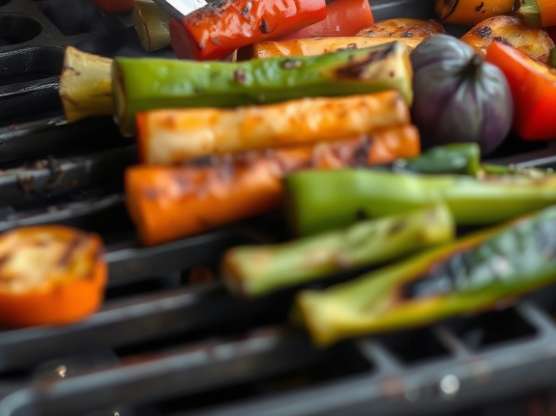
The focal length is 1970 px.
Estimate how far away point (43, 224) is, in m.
0.63
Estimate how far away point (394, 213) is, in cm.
61.6
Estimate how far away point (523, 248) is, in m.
0.61
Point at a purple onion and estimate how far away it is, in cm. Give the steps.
Pixel: (457, 95)
Edge pixels: (420, 42), (496, 147)
Size in pixels = sqrt((496 - 420)**2 + (147 - 42)**2) = 130 px
Real size ~ 4.3 cm
Depth = focal length * real size / size in pixels = 1970 * 4.3 / 130 = 65.2 cm
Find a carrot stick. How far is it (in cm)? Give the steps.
Pixel: (243, 181)
Edge pixels: (128, 211), (417, 136)
Size in pixels = sqrt((417 - 128)**2 + (211 - 136)**2) = 299 px
Real size ~ 9.5 cm
Depth = focal length * real size / size in pixels = 1970 * 9.5 / 299 = 62.6 cm
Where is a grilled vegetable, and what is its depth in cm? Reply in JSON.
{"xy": [458, 194], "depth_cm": 62.4}
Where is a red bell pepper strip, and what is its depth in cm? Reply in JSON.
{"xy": [248, 17], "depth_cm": 70.9}
